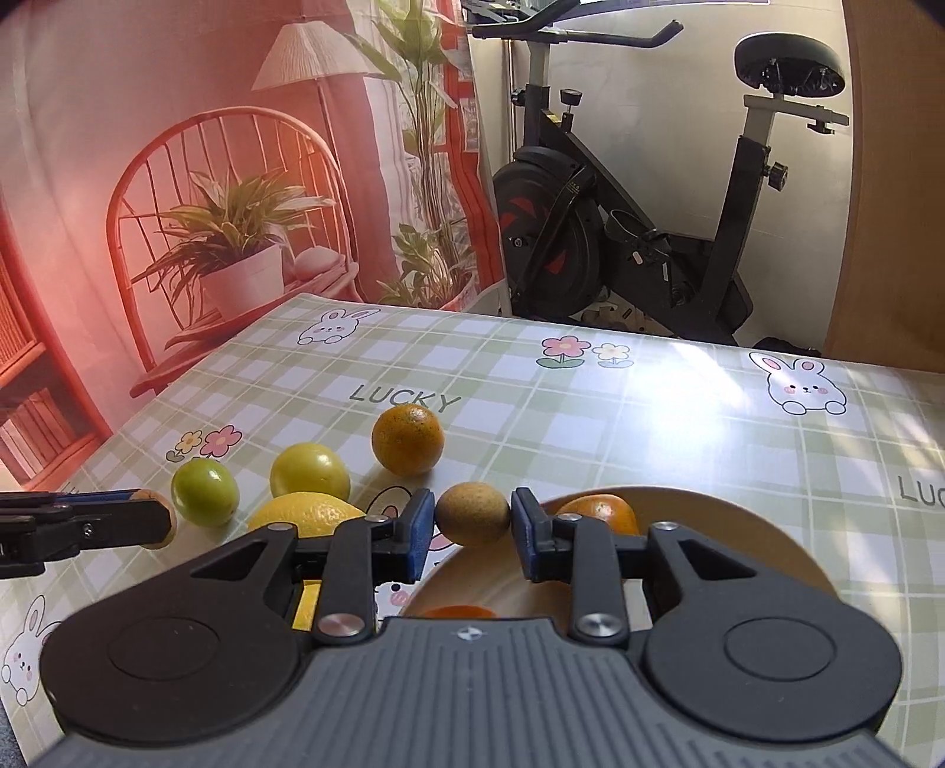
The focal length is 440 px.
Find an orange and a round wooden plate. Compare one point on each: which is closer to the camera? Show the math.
Orange: at (408, 439), depth ≈ 24.5 cm
Round wooden plate: at (709, 520), depth ≈ 17.7 cm
Comparison: 17.7 < 24.5
Closer to the camera: round wooden plate
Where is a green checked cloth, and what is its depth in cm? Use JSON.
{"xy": [650, 414], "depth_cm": 27.6}
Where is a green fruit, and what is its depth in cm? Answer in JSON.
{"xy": [205, 491], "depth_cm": 23.3}
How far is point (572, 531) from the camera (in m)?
0.10
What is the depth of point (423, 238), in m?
0.94
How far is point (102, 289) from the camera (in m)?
0.46
